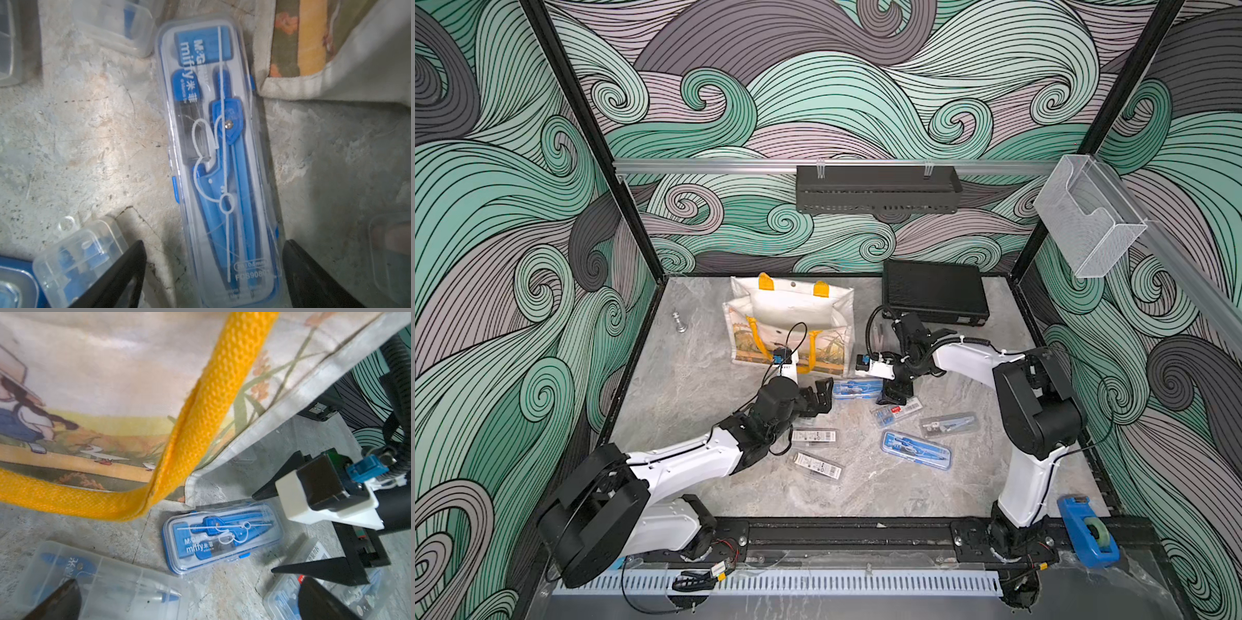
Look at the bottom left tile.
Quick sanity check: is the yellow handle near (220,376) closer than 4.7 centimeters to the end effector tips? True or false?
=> False.
